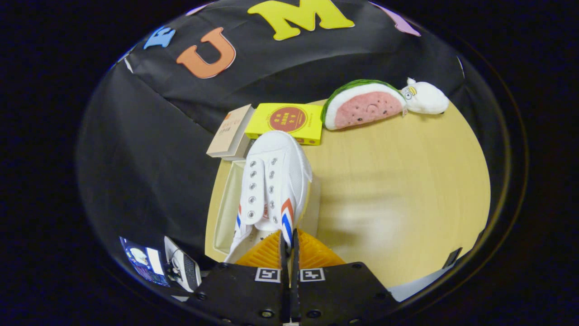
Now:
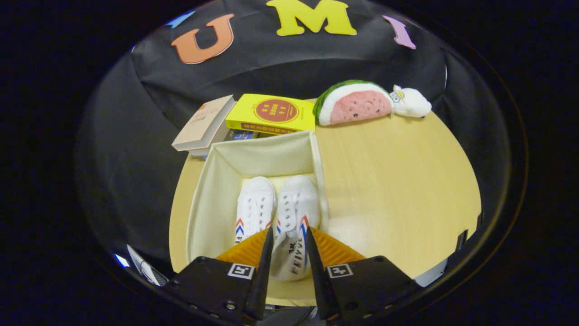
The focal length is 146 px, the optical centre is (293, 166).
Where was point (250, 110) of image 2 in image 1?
[265, 121]
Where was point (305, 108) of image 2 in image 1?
[314, 114]
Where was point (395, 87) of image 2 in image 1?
[409, 80]
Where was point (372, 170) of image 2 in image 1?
[370, 176]
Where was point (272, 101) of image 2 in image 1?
[283, 109]
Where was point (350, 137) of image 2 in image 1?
[356, 141]
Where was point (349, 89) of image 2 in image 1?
[350, 94]
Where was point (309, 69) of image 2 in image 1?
[317, 70]
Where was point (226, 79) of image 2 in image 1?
[243, 88]
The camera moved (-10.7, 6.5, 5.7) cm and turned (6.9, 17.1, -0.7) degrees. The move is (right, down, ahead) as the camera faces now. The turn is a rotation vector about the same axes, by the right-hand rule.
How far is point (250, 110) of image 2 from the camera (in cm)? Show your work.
Same point in image 1: (265, 121)
Lens distortion: too large to triangulate
Depth ≈ 39.5 cm
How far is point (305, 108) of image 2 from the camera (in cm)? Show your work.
Same point in image 1: (314, 114)
Lens distortion: too large to triangulate
Depth ≈ 43.4 cm
